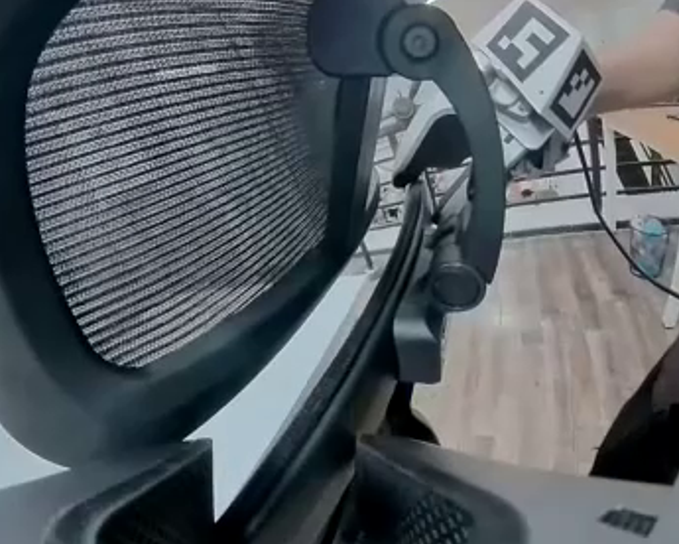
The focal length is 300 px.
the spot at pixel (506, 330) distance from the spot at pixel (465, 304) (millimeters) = 1267
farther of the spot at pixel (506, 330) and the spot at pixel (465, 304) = spot at pixel (506, 330)
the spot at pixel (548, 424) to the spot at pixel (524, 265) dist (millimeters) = 928
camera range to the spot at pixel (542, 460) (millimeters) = 707
